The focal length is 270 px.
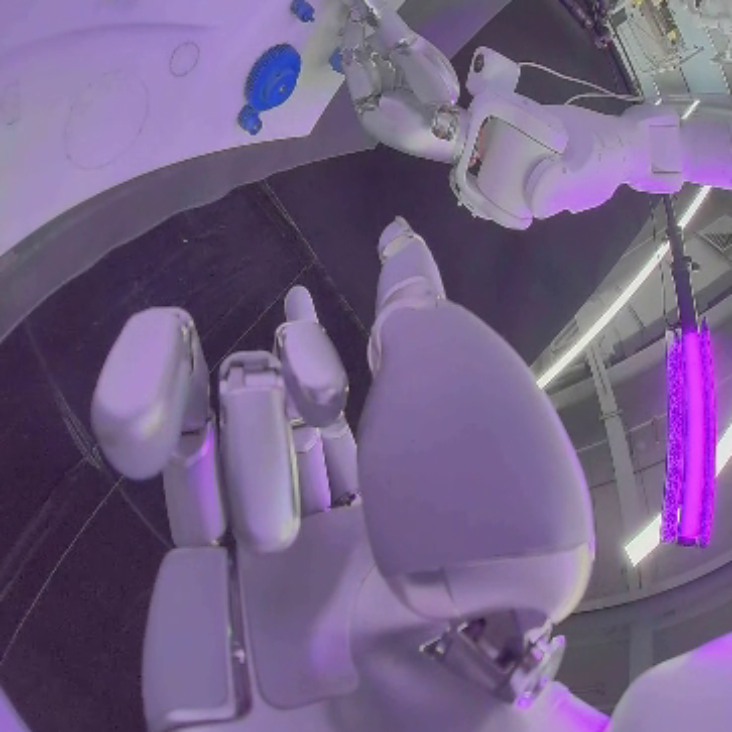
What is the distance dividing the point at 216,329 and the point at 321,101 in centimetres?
63.6

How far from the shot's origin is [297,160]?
418 millimetres

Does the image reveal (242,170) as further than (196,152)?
Yes

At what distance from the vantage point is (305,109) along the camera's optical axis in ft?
0.990

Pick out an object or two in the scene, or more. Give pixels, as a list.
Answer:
- board (87, 83)

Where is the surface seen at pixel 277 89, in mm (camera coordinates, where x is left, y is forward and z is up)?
(87, 197, 207)

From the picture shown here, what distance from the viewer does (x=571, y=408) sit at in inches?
92.67

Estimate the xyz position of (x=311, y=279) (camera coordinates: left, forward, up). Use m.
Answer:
(0.218, 1.047, 0.274)

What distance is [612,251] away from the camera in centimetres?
93.6

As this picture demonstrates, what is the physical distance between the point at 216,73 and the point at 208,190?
150mm

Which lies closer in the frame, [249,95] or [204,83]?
[204,83]

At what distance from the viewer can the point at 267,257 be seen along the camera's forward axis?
35.99 inches

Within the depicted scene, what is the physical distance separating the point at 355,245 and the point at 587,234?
1.055 meters

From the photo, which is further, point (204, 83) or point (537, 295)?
point (537, 295)

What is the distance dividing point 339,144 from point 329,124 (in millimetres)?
127

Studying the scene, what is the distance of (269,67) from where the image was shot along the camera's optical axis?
0.570 feet

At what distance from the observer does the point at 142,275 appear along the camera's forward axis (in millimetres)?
622

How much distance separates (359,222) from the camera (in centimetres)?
98.0
